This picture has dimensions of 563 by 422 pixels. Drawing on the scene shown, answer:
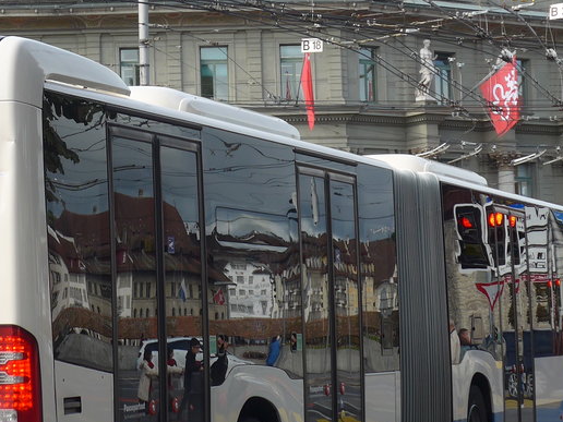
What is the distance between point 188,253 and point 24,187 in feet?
6.41

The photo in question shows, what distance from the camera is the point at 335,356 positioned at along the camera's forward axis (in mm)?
12686

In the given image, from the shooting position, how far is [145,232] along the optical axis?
9.62 meters

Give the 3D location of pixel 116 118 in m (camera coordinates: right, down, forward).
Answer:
(-0.92, -0.52, 9.42)

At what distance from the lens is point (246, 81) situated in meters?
60.2

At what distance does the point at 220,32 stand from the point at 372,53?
215 inches

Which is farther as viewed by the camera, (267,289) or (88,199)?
(267,289)

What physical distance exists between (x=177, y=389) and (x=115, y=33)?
5174 centimetres

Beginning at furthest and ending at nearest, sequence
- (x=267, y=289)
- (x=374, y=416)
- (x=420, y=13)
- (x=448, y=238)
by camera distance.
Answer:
(x=420, y=13), (x=448, y=238), (x=374, y=416), (x=267, y=289)

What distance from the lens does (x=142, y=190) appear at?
9.63m

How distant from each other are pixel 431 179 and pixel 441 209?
1.15 feet

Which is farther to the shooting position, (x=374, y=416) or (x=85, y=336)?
(x=374, y=416)

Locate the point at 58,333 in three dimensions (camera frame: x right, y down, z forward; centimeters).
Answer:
(-113, 62, 856)

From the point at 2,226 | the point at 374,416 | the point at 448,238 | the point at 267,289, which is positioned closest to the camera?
the point at 2,226

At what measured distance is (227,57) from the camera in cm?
6061

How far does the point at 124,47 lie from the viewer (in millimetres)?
60777

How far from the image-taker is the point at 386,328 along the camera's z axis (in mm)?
14005

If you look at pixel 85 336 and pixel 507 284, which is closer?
pixel 85 336

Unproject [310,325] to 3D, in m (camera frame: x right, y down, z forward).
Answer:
(0.21, 0.82, 12.21)

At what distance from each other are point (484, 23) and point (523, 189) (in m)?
14.1

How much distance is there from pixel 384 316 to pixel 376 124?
161ft

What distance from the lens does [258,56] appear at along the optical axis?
60.7 metres

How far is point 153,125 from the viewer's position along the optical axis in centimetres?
989
